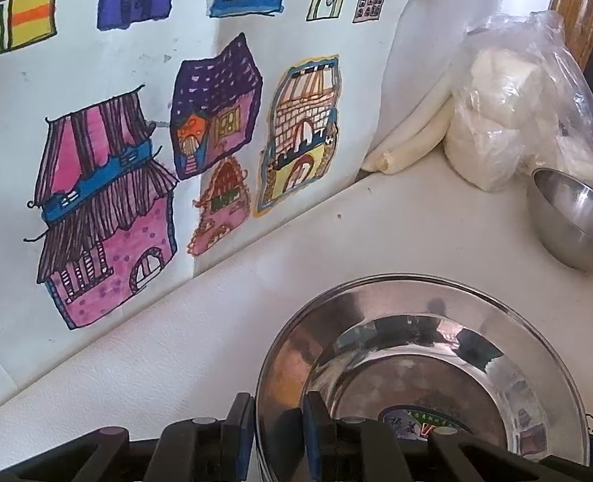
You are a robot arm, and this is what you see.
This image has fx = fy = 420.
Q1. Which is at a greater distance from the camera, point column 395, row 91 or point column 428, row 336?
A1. point column 395, row 91

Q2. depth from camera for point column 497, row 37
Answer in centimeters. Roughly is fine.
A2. about 37 centimetres

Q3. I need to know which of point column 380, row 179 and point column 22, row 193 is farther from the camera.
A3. point column 380, row 179

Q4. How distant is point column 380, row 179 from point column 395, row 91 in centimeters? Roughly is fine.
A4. about 8 centimetres

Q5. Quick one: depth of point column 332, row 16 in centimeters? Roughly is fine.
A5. about 23 centimetres

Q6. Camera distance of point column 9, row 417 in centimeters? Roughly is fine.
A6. about 15 centimetres

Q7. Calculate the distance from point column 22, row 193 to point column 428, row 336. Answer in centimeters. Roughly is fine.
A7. about 19 centimetres

